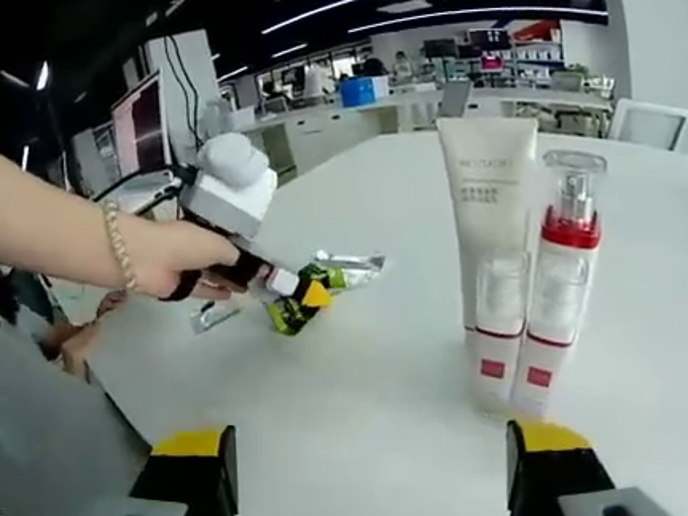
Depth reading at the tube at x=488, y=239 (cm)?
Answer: About 19.6 centimeters
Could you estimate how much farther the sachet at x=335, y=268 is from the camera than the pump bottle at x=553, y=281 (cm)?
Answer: About 26.5 centimeters
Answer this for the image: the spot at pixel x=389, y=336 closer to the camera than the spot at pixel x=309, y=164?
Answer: Yes
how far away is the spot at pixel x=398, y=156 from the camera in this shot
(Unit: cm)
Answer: About 86.7 centimeters
